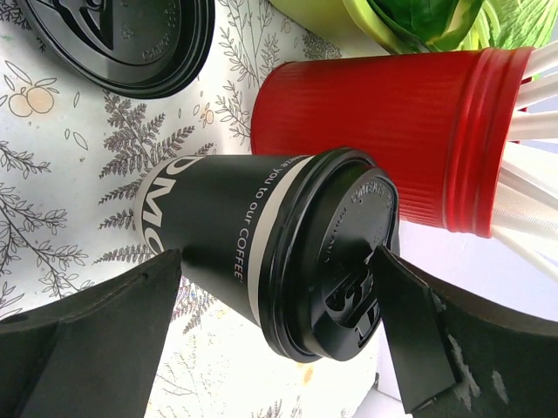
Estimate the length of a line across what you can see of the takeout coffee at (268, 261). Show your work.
Physical size ≈ 7.6 cm
Opposite edges: (263, 155), (273, 349)
Size in the image = √((273 − 263)² + (349 − 155)²) = 194 px
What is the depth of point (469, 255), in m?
0.494
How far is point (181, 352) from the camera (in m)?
0.231
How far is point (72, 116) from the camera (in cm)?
15.0
